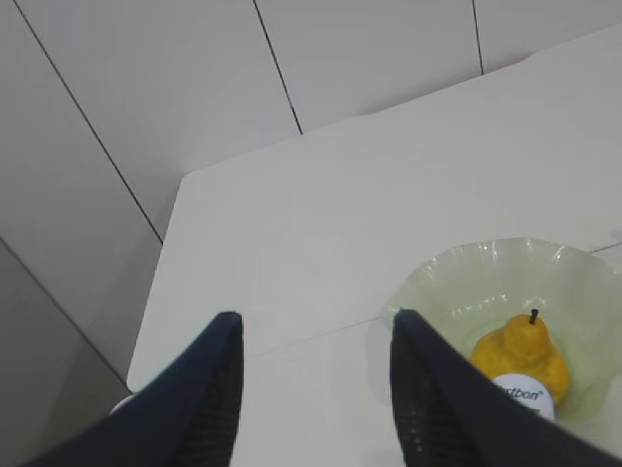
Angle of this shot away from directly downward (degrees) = 57°
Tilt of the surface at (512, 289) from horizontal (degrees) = 49°
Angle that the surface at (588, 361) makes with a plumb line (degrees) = 56°
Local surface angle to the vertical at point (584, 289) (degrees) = 31°
